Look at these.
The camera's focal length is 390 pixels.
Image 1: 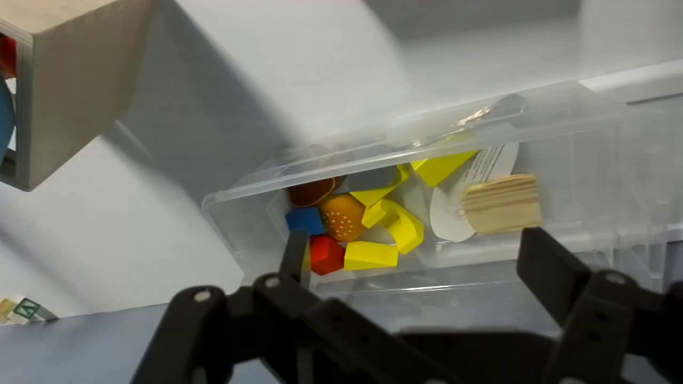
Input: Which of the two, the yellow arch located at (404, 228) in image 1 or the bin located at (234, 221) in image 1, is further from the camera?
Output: That would be the yellow arch.
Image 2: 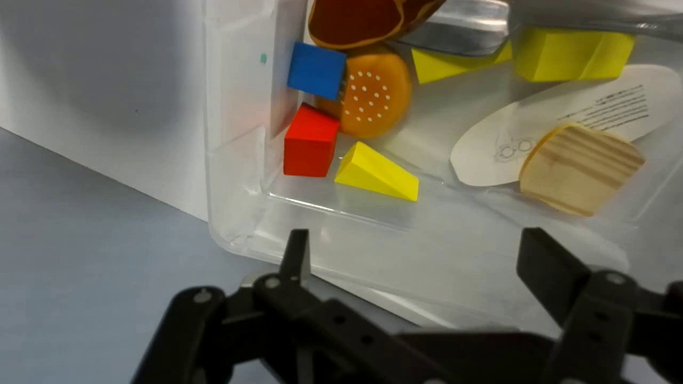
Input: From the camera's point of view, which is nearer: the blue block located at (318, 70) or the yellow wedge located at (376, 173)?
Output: The blue block, I think.
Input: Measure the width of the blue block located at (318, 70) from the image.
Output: About 3.7 centimetres across.
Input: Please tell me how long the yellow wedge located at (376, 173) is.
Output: around 6.9 centimetres
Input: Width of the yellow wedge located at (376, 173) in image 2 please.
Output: Looks like 3.1 centimetres.
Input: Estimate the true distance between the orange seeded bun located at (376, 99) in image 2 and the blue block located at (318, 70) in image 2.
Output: I get 4.5 centimetres.
